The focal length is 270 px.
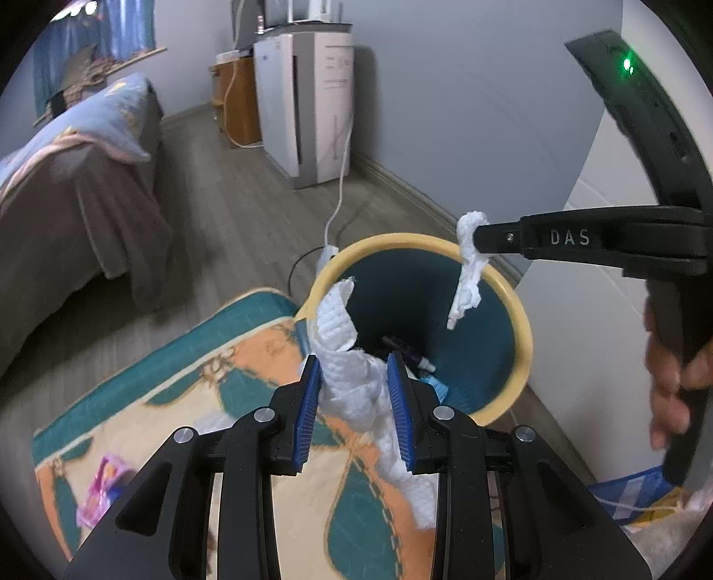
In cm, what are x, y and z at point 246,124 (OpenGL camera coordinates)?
(-58.0, 89.5, -115.6)

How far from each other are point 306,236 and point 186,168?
92.3cm

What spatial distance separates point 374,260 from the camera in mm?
359

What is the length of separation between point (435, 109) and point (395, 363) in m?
0.734

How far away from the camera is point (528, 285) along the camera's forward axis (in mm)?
422

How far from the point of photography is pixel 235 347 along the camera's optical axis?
0.900 ft

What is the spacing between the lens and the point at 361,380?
0.113m

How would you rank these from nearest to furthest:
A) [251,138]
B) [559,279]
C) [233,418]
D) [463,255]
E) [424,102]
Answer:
[463,255], [233,418], [559,279], [424,102], [251,138]

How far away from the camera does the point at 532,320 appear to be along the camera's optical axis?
436mm

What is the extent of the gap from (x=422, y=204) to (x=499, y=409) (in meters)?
0.705

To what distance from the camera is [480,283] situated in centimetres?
35.0

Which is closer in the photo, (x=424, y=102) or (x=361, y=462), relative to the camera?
(x=361, y=462)

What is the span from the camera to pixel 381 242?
35.3cm

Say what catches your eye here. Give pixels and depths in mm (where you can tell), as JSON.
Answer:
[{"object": "pink wrapper", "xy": [100, 486]}, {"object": "patterned rug", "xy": [187, 402], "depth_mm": 235}, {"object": "crumpled white paper towel", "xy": [352, 379], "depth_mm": 112}, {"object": "white appliance", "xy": [308, 102], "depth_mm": 693}, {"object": "tissue", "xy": [468, 276], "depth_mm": 174}]

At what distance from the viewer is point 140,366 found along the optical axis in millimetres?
243

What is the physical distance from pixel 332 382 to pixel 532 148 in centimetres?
60.2

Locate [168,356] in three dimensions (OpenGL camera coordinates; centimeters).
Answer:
(-21.7, -7.0, -25.6)

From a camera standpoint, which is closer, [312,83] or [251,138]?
[312,83]
